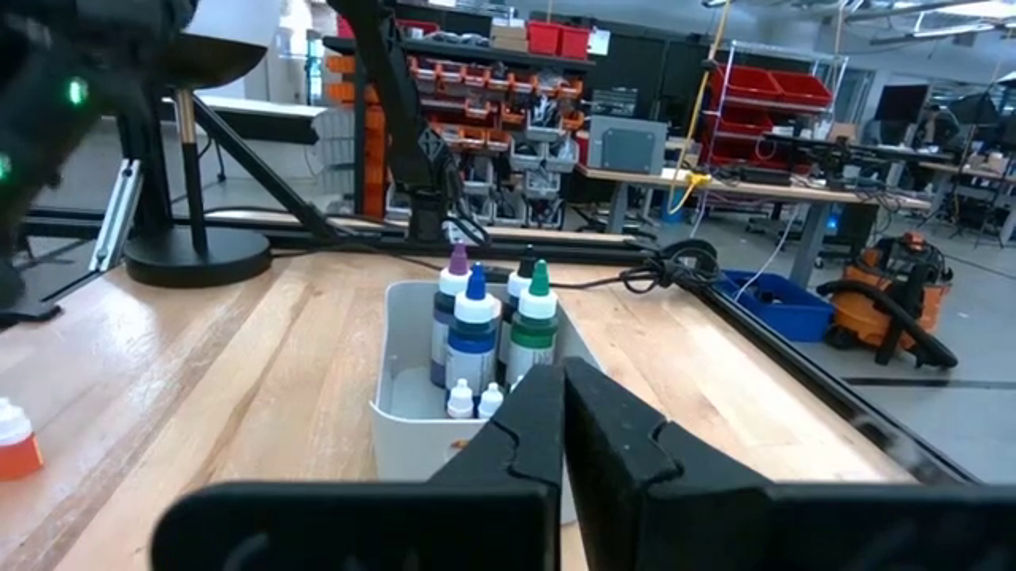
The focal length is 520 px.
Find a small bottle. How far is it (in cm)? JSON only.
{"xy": [453, 279], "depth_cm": 39.5}
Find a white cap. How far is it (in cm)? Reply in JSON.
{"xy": [461, 402], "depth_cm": 36.2}
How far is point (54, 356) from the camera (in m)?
0.414
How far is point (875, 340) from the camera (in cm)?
239.3
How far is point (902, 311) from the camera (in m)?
2.282
